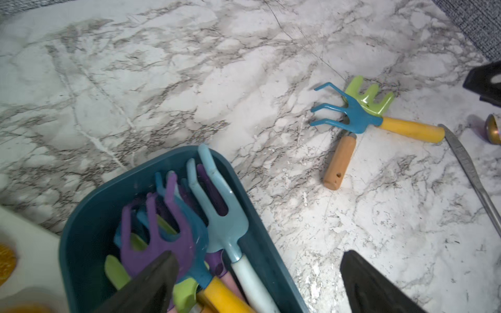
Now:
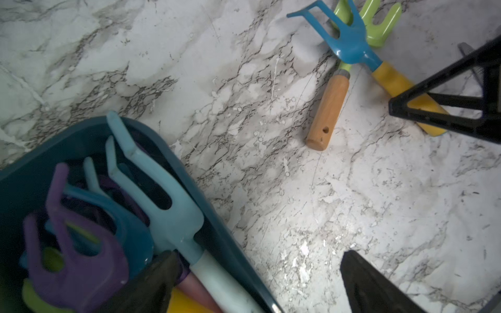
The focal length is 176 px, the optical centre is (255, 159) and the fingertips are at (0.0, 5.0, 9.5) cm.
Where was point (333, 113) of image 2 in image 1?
[344, 163]
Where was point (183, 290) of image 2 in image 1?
[224, 283]
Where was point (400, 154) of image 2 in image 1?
[394, 201]
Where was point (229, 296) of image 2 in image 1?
[259, 293]
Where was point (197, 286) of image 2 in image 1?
[233, 282]
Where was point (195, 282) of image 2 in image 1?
[232, 278]
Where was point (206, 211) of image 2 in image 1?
[253, 222]
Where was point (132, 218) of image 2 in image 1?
[198, 219]
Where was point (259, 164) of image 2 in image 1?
[284, 194]
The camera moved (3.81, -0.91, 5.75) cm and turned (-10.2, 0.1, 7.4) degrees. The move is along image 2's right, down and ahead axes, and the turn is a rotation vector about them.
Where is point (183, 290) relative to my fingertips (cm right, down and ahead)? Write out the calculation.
In image 1: (224, 283)
Lens distortion: small
Without the rotation = (224, 283) rotated by (10.2, -0.1, -7.4) degrees = (240, 244)
Shift in x = 240 − 183 = 57 px
Pixels from centre = 240 − 255 = -15 px
Depth = (focal length × move right − pixels from centre × move ahead) / shift = (176 × 3.81 − (-15) × 5.75) / 57 = (670.56 − (-86.25)) / 57 = 756.81 / 57 = 13.3 cm
Right of the camera ≈ -5.5 cm
Down from the camera ≈ 9.3 cm
From the fingertips = (right, down, depth) − fingertips = (-5.5, 9.3, 13.3) − (0.0, 5.0, 9.5) = (-5.5, 4.3, 3.8) cm
Would closing now pinch that exact spot? no
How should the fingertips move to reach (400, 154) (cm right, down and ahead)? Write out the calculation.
In image 1: (394, 201)
Lens distortion: small
Without the rotation = (394, 201) rotated by (10.2, -0.1, -7.4) degrees = (393, 151)
Shift in x = 393 − 400 = -7 px, too small to triangulate
Estimated depth ≈ 20.0 cm
Right of the camera = (x − centre x) × depth / focal length = (400 − 255) × 20.0 / 176 = 16.5 cm
Down from the camera = (y − centre y) × depth / focal length = (154 − 159) × 20.0 / 176 = -0.6 cm
From the fingertips = (right, down, depth) − fingertips = (16.5, -0.6, 20.0) − (0.0, 5.0, 9.5) = (16.5, -5.6, 10.5) cm
Would closing now pinch that exact spot? no
